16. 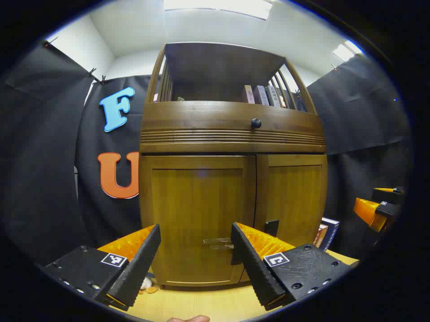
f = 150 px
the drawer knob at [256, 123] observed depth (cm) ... 34
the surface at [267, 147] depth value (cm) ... 35
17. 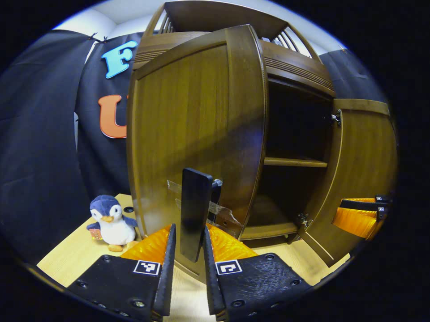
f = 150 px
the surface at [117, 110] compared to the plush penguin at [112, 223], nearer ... plush penguin at [112, 223]
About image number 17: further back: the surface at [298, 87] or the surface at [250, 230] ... surface at [250, 230]
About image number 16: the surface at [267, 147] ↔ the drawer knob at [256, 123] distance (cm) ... 7
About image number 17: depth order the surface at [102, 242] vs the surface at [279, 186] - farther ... surface at [279, 186]
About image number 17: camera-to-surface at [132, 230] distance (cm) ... 39
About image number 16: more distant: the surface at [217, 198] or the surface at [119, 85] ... surface at [119, 85]
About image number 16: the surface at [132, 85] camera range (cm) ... 76
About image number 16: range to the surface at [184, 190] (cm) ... 31
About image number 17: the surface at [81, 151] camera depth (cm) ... 59
